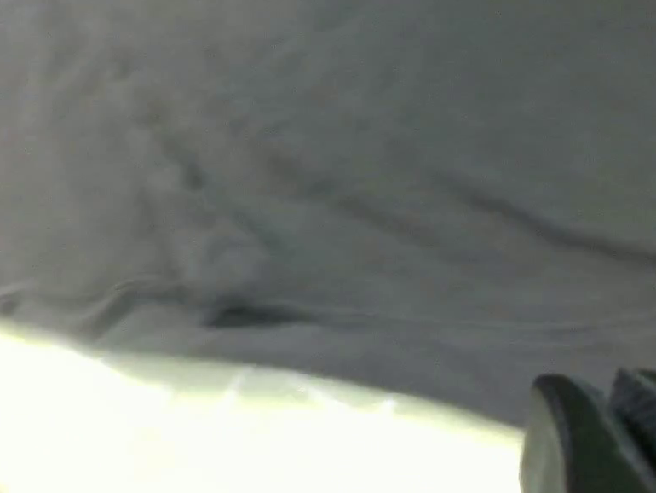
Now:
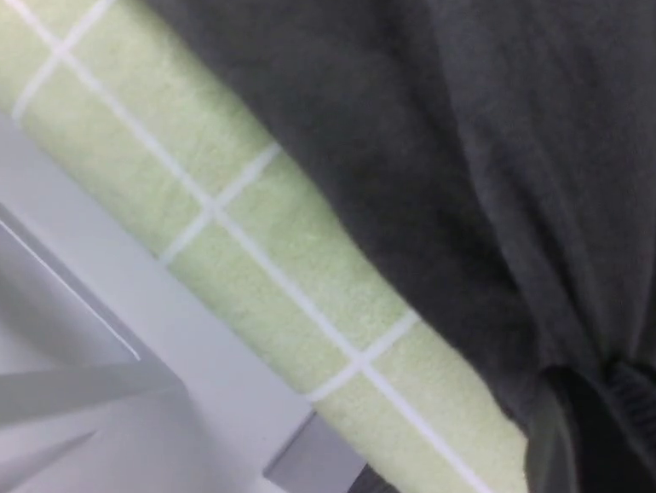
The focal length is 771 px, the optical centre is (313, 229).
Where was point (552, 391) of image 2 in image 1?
on the gripper
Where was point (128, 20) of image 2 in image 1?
out of view
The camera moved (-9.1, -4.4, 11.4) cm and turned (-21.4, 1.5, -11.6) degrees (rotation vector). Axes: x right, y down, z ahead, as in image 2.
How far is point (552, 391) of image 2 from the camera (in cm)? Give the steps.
In image 1: it moves with the camera, so can't triangulate
Depth by eye ≈ 10.2 cm
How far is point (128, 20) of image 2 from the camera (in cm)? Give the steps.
In image 1: out of view, so can't triangulate
Depth by eye ≈ 17.1 cm
